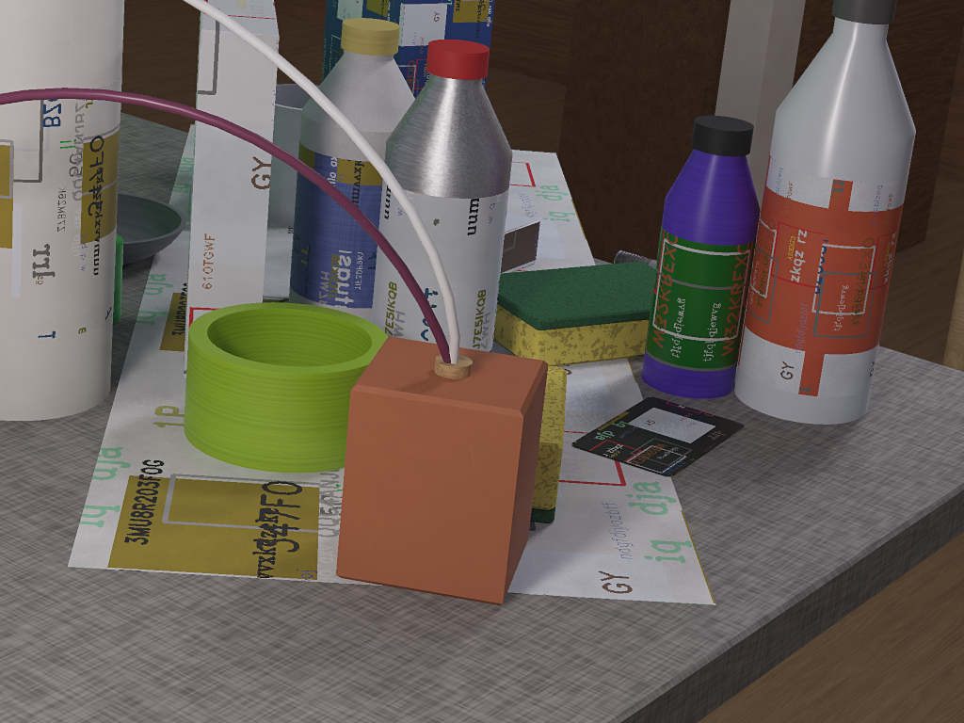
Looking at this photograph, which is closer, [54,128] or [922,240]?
[54,128]

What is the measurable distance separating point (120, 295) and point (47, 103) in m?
0.198

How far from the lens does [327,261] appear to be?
3.583ft

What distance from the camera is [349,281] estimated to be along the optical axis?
1.093 metres

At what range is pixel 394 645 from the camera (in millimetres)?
790

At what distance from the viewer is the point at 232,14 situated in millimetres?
999

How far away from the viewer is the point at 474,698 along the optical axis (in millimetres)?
758

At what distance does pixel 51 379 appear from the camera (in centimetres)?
95.3

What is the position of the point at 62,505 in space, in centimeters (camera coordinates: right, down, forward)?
(-17.7, 6.1, 87.7)

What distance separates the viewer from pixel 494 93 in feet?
15.158

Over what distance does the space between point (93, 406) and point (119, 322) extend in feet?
0.386

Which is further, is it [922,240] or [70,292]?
[922,240]

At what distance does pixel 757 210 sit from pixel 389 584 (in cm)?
32.2

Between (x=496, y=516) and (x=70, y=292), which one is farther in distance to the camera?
(x=70, y=292)

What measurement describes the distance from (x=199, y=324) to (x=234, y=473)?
78mm

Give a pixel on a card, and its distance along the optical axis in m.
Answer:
(658,436), 1.010 m

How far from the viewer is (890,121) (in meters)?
1.002

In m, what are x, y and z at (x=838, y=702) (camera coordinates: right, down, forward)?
(0.375, 0.359, 2.182)
